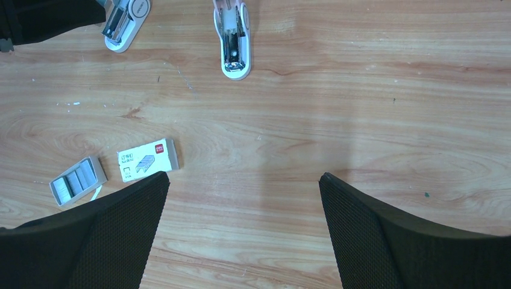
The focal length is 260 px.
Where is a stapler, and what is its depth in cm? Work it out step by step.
Pixel: (231, 19)
Edge pixels: (220, 40), (250, 38)
Size in the image = √((250 - 220)² + (40 - 38)²) = 30 px
True size ≈ 2.8 cm
Distance from the camera = focal length × true size / size in the image = 260 × 2.8 / 30 = 24.3 cm
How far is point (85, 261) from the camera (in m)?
0.077
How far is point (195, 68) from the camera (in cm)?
25.9
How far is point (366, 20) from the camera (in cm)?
22.6
